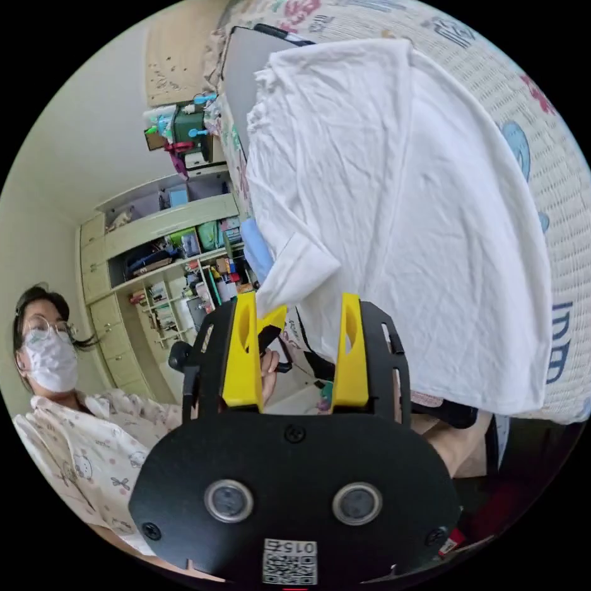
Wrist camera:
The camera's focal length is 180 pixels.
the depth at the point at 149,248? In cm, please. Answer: The depth is 191.6 centimetres.
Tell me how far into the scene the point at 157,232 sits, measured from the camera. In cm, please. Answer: I'd say 181.6 centimetres.
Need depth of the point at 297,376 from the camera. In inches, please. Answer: Roughly 97.3 inches.
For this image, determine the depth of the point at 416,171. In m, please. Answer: I'd estimate 0.122 metres.
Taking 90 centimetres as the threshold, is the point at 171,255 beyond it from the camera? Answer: Yes.
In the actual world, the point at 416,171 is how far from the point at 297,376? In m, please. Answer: Around 2.694 metres.
